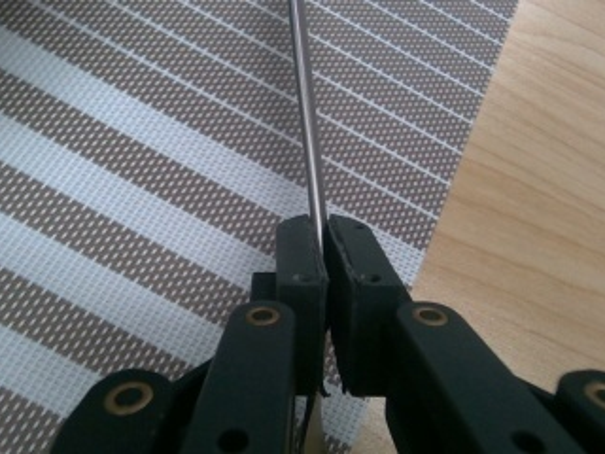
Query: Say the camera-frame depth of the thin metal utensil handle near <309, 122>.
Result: 0.095m
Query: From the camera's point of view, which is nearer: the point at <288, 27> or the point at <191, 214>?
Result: the point at <191, 214>
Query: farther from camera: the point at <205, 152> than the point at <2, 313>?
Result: yep
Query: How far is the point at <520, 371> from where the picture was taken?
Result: 0.120m
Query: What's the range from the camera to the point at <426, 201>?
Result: 0.128m
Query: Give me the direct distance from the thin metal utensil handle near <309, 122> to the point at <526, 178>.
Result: 0.085m
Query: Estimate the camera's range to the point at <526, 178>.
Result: 0.139m
